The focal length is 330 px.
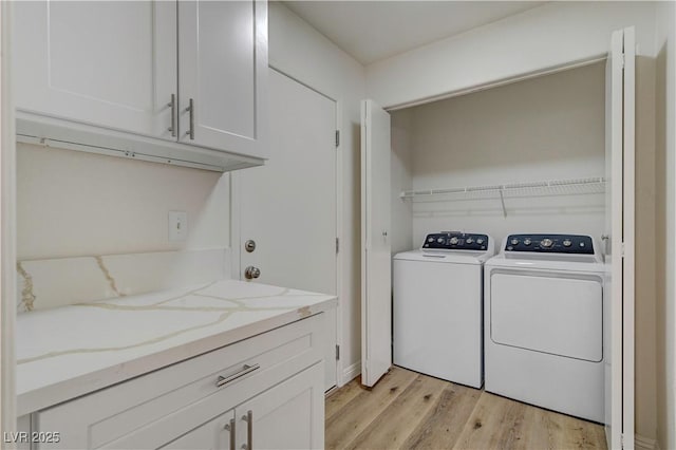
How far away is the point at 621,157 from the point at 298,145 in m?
1.58

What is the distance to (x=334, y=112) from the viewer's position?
2.31 meters

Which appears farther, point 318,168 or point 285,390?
point 318,168

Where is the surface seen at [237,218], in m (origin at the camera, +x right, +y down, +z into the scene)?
(-0.49, -0.03, 1.64)

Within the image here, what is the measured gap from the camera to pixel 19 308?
100 cm

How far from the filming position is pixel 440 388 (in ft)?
7.70

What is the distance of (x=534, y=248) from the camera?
2363 millimetres

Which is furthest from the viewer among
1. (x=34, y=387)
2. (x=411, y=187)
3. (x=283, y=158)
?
(x=411, y=187)

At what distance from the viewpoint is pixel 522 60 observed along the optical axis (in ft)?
6.47

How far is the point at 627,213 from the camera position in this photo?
55.9 inches

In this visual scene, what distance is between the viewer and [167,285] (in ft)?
4.42

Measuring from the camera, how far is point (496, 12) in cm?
197

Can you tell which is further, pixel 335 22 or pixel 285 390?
pixel 335 22

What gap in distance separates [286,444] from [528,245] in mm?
2114

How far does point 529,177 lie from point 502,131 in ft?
1.50

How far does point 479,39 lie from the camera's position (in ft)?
6.94

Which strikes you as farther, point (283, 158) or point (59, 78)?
point (283, 158)

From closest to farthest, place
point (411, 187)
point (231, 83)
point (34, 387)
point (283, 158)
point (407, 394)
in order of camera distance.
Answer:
point (34, 387) < point (231, 83) < point (283, 158) < point (407, 394) < point (411, 187)

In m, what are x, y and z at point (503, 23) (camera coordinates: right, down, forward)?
(1.00, -1.22, 2.03)

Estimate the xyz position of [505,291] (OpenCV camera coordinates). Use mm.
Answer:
(1105, 436, 2205)

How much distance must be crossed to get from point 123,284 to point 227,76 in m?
0.85

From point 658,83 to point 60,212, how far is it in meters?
2.57

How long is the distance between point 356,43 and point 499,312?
2059mm
